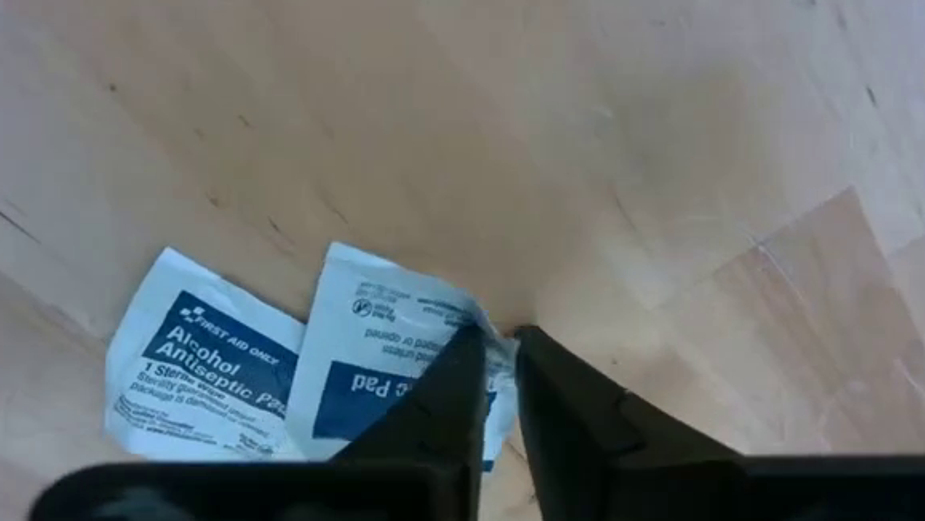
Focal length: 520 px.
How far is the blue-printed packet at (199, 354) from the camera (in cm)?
9.6
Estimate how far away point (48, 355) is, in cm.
9.8
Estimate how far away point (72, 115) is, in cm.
7.6
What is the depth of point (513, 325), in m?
0.103
